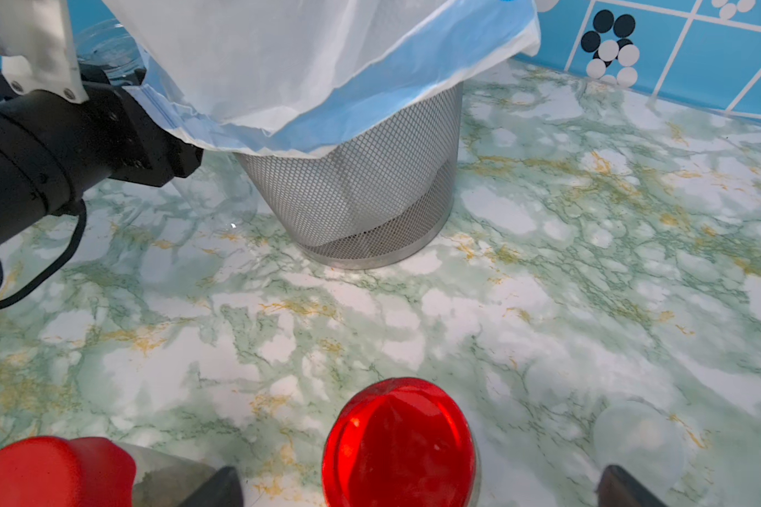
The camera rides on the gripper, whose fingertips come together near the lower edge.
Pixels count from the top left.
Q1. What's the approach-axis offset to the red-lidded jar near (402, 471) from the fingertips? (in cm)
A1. approx. 3.6 cm

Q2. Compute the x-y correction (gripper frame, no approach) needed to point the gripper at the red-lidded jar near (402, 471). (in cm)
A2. 0.4 cm to the left, 4.1 cm down

